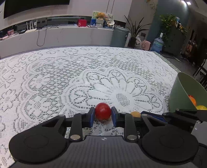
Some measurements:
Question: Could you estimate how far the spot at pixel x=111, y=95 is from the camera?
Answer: I'd say 0.209 m.

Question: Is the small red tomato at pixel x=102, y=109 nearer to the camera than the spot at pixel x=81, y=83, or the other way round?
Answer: Looks like the small red tomato at pixel x=102, y=109.

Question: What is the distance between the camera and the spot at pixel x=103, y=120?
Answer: Estimated at 0.162 m.

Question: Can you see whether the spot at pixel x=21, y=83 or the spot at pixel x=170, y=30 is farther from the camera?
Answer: The spot at pixel x=170, y=30 lies farther out.

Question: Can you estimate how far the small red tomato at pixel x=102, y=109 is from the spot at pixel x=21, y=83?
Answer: My estimate is 0.213 m.

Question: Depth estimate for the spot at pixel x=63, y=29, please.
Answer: About 1.172 m.

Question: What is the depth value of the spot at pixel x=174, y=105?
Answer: It's about 0.174 m away.

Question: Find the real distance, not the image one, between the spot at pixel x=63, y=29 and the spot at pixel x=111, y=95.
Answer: Around 1.437 m, point to point.

